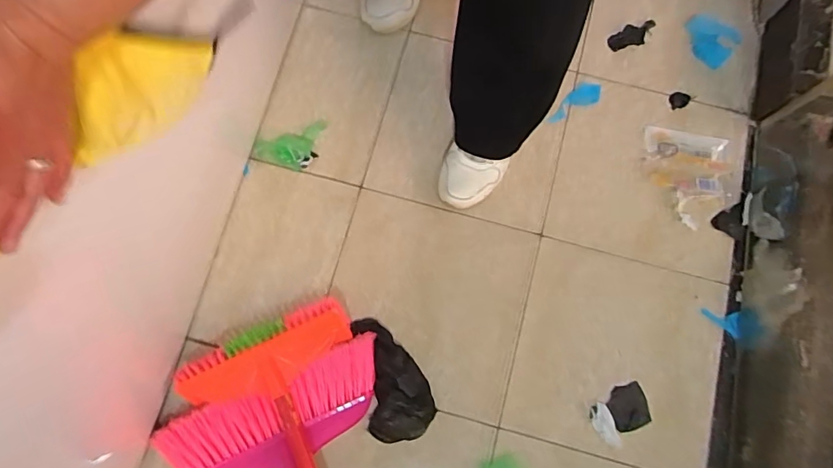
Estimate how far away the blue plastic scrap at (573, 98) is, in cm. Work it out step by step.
Edge pixels: (547, 119), (601, 92)
True span ≈ 10.3 cm
Span in pixels = √((601 - 547)² + (119 - 92)²) = 60 px
Focal length ≈ 490 px
Depth = focal length · true span / span in pixels = 490 · 10.3 / 60 = 84.1 cm
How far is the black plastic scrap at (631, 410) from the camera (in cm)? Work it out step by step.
Edge pixels: (618, 385), (637, 429)
True span ≈ 7.0 cm
Span in pixels = √((637 - 618)² + (429 - 385)²) = 48 px
Depth = focal length · true span / span in pixels = 490 · 7.0 / 48 = 71.5 cm
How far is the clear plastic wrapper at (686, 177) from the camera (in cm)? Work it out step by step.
Edge pixels: (691, 133), (691, 229)
True span ≈ 15.7 cm
Span in pixels = 229 - 133 = 96 px
Depth = focal length · true span / span in pixels = 490 · 15.7 / 96 = 80.1 cm
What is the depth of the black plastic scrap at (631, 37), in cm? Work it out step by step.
Edge pixels: (607, 38), (654, 26)
True span ≈ 8.6 cm
Span in pixels = √((654 - 607)² + (38 - 26)²) = 49 px
Depth = focal length · true span / span in pixels = 490 · 8.6 / 49 = 86.0 cm
